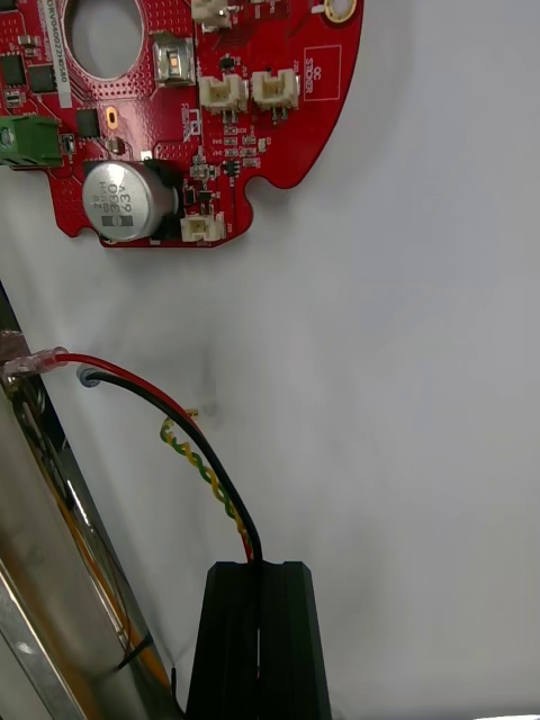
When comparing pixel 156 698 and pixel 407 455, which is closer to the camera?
pixel 407 455

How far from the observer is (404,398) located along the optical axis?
0.13 m

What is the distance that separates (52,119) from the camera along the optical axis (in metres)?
0.10

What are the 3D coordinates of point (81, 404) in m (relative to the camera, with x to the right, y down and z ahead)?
(-0.054, 0.014, 0.134)

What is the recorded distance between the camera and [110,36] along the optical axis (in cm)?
9.7

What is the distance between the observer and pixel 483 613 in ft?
0.53

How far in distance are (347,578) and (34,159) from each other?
6.20 inches

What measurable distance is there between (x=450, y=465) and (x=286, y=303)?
73 mm

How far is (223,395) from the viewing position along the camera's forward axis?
0.428ft

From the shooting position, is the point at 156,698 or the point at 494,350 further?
the point at 156,698

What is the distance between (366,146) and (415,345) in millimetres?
53

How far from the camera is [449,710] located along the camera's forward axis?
0.597 ft

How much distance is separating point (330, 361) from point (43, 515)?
3.81 inches

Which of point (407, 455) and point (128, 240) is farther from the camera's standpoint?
point (407, 455)

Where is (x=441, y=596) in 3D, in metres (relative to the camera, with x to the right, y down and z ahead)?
(0.065, 0.085, 0.158)

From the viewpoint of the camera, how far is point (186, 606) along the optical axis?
165mm

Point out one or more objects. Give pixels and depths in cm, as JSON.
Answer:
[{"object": "round red circuit board", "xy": [214, 101], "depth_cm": 8.8}]

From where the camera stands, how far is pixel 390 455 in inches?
5.37
